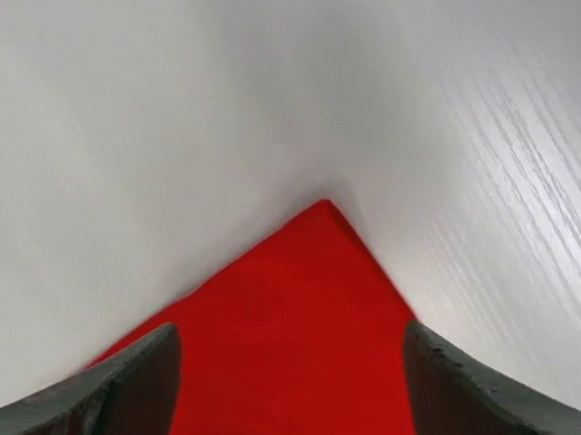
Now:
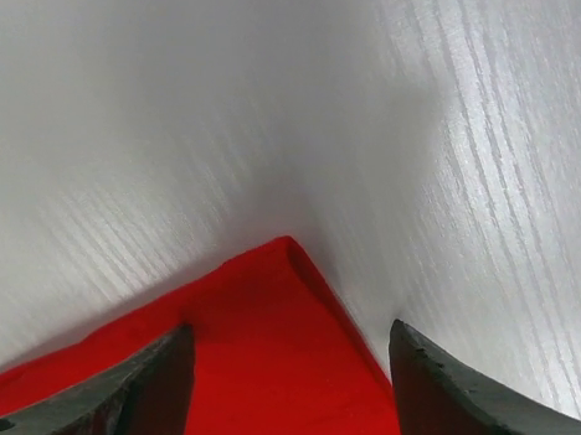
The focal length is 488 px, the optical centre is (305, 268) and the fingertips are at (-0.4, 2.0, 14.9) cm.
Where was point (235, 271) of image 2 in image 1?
[293, 229]
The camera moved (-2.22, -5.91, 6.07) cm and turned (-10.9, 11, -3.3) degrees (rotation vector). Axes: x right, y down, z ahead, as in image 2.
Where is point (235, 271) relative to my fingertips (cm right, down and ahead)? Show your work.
In image 1: (293, 229)
Lens distortion: small
Corrected for the turn = (293, 229) rotated by (10.9, -11, 3.3) degrees = (201, 127)
Shift in y = 127 − 271 = -144 px
Pixels from centre = 127 − 268 = -141 px
Depth = (focal length × move down − pixels from centre × move ahead) / shift = (488 × (-5.91) − (-141) × 6.07) / (-144) = (-2884.08 − (-855.87)) / (-144) = -2028.21 / (-144) = 14.1 cm
Right of the camera = (x − centre x) × depth / focal length = (235 − 305) × 14.1 / 488 = -2.0 cm
Down from the camera = (y − centre y) × depth / focal length = (271 − 268) × 14.1 / 488 = 0.1 cm
Offset = (right, down, depth) − fingertips = (-2.0, 0.1, 14.1) − (-0.4, 2.0, 14.9) = (-1.6, -1.9, -0.8) cm
Between the fingers? no
